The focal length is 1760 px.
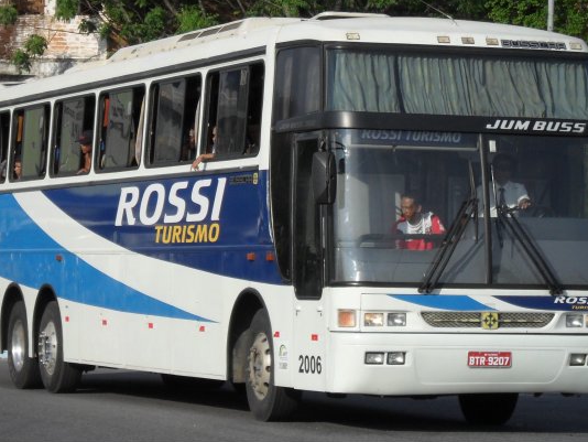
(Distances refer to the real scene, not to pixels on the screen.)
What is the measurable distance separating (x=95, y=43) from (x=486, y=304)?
1301 inches

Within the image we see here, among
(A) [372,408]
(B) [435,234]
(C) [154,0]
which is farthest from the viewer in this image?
(C) [154,0]

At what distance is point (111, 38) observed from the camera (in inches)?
1764

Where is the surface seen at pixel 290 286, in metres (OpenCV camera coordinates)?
(-0.03, 0.56, 15.24)

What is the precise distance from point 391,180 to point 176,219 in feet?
12.0

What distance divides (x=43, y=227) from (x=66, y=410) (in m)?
4.28

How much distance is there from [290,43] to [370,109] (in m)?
1.15

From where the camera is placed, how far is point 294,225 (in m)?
15.2

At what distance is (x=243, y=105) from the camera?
53.2 feet

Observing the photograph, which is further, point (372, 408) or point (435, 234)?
point (372, 408)

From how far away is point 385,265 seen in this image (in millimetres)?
14431

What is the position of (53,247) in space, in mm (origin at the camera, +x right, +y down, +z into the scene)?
(-2871, 315, 20935)

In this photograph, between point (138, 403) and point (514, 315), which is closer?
point (514, 315)

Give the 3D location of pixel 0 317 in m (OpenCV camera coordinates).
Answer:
(-3.74, 1.24, 22.37)

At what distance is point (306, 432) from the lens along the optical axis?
1481 centimetres

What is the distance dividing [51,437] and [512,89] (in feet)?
16.2

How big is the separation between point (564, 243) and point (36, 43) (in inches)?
1209

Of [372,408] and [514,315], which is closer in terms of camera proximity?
[514,315]

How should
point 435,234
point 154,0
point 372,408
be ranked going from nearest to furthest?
point 435,234 → point 372,408 → point 154,0

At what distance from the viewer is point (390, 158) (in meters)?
14.7

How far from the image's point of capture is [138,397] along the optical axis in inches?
799

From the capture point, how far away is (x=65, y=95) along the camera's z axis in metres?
21.0

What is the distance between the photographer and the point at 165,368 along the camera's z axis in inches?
709
